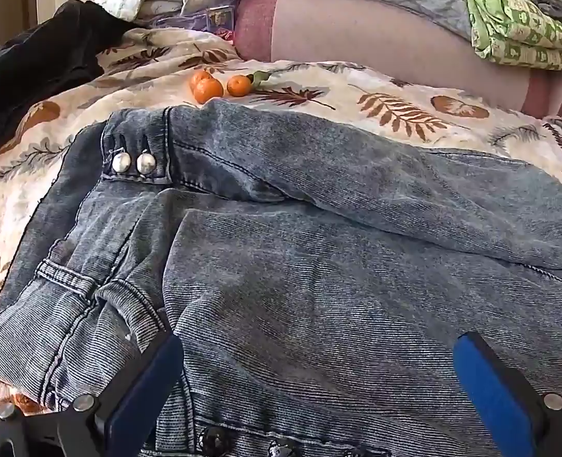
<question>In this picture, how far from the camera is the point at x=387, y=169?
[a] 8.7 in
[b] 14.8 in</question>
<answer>a</answer>
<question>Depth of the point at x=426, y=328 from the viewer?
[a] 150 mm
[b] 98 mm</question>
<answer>a</answer>
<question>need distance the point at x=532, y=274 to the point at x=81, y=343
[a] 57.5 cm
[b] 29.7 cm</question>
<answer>b</answer>
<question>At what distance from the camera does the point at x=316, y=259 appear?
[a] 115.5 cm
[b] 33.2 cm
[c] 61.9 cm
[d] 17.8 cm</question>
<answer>d</answer>
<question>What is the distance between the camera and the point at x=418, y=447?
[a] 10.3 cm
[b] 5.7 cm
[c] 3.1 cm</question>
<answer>a</answer>
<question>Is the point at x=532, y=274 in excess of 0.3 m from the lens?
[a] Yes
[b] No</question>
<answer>b</answer>
